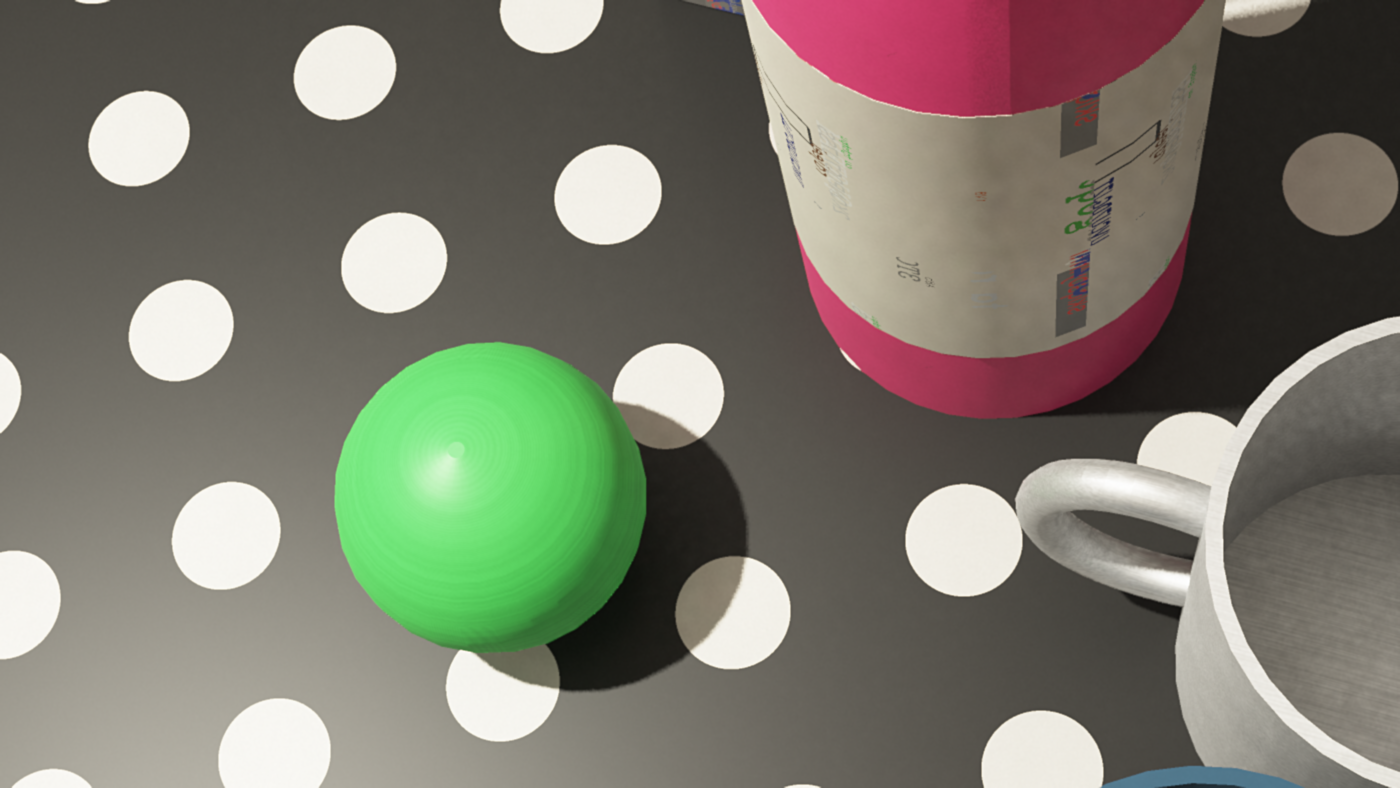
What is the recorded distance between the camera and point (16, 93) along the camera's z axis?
1.960 feet

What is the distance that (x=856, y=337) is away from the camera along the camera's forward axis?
52.2 cm

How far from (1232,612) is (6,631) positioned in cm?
28.7

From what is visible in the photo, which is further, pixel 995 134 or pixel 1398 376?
pixel 1398 376

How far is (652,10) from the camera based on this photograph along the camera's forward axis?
581 millimetres

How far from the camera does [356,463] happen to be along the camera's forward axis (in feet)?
1.608

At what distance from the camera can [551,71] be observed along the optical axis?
0.580 m

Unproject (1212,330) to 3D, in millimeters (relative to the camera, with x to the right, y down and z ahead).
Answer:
(116, -14, 535)

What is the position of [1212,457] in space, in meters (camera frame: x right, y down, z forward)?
(0.114, 0.014, 0.525)

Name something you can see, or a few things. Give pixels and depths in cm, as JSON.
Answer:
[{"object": "ball", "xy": [490, 498], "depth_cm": 47.6}]

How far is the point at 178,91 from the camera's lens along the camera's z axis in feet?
1.941

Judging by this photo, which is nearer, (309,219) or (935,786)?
(935,786)

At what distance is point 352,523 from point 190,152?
0.139 meters

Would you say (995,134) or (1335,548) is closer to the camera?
(995,134)

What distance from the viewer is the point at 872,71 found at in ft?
1.259

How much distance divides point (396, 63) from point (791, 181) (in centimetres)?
15.2

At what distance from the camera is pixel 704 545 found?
1.752ft

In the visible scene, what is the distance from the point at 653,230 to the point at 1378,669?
0.632 feet
